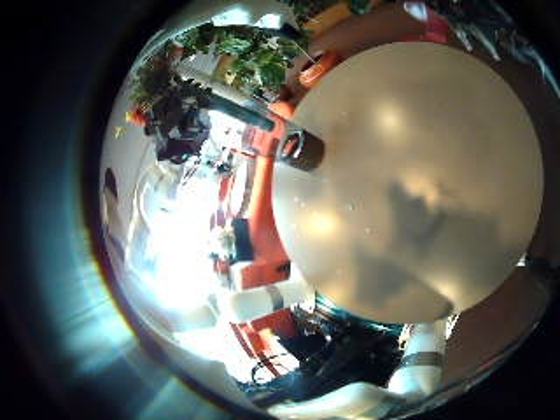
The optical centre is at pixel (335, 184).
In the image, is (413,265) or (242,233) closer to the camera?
(413,265)

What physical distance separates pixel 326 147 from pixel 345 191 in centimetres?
15.7

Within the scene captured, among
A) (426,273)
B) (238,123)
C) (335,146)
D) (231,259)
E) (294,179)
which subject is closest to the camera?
(426,273)

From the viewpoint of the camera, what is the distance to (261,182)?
909 mm

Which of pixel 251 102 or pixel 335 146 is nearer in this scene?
pixel 251 102

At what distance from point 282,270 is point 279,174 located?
136.9cm

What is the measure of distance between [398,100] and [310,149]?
0.873ft

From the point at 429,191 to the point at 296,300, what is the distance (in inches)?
20.20

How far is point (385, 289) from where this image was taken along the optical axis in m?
0.211

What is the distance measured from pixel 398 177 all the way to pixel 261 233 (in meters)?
1.078

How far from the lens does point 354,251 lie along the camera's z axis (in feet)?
0.896

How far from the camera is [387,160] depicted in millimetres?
272

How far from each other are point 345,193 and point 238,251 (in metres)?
1.035

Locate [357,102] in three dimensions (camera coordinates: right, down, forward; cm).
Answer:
(6.5, -25.0, 35.4)

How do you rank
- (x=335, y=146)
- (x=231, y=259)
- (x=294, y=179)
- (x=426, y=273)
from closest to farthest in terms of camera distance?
(x=426, y=273)
(x=335, y=146)
(x=294, y=179)
(x=231, y=259)

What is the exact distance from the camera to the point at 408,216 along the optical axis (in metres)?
0.225

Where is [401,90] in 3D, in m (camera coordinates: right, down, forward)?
(0.173, -0.251, 0.275)

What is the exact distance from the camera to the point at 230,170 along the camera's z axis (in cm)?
402.3

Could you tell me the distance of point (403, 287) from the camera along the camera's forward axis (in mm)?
193

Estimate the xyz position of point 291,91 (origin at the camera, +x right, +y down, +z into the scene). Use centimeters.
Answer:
(-100.0, -207.3, 244.5)

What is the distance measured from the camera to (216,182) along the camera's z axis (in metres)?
3.627

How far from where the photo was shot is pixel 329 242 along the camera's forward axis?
0.316 metres

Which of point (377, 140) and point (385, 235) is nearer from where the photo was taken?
point (385, 235)
